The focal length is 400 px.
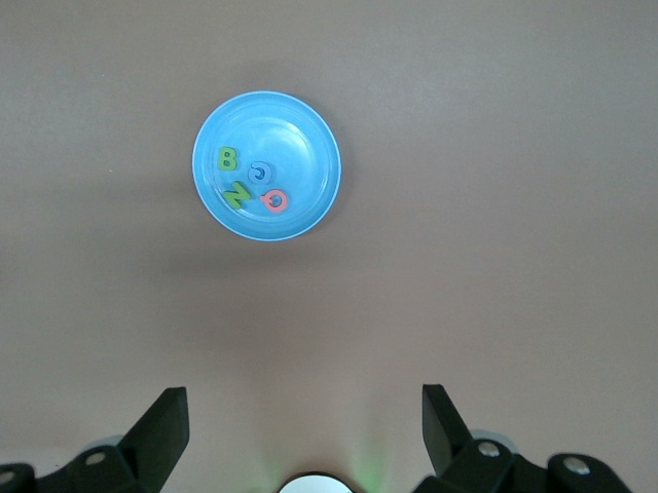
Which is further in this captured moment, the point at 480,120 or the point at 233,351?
the point at 233,351

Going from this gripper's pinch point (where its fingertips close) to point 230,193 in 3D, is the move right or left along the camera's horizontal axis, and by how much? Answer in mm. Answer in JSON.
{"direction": "left", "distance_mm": 129}

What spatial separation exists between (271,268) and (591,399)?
562 mm

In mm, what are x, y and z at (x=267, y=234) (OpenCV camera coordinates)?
(-89, -19, 561)

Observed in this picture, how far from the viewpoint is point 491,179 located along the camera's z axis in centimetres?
55.3

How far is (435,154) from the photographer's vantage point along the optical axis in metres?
0.545

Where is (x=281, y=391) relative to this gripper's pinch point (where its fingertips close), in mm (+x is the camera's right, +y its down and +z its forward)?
(-71, 176, 486)

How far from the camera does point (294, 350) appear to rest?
2.065 feet

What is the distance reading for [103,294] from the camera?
1.994ft

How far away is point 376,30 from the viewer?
1.651 feet

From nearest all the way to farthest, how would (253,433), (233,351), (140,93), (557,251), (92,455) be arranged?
(92,455) → (140,93) → (557,251) → (233,351) → (253,433)

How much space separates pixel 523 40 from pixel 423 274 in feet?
1.104

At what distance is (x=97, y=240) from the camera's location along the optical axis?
1.920 feet

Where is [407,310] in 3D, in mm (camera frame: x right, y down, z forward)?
(116, 96, 609)

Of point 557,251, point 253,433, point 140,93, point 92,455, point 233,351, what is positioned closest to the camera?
point 92,455

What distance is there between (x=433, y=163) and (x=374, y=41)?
6.93 inches

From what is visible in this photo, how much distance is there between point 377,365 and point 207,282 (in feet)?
0.972

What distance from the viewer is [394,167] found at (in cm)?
55.1

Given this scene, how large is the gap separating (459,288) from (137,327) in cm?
50.2

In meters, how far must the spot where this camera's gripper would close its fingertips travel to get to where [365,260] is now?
0.431

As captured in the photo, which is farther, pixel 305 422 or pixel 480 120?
pixel 305 422

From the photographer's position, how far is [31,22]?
50.6cm

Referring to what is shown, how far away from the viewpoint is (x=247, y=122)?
0.532 meters

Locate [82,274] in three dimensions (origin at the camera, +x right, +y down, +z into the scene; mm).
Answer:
(-378, 40, 600)

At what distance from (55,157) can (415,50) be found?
51.4 centimetres

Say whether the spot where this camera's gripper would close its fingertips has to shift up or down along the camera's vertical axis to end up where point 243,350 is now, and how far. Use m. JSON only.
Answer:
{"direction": "down", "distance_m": 0.103}
